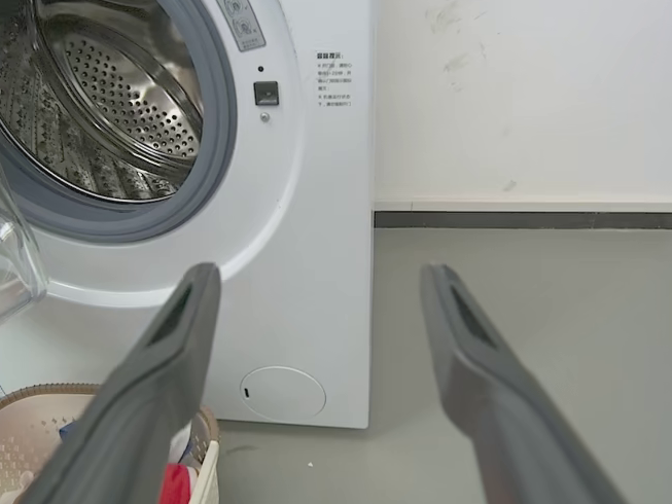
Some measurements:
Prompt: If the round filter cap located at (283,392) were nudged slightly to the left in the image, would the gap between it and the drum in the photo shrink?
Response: yes

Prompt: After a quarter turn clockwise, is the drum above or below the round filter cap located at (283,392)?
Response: above

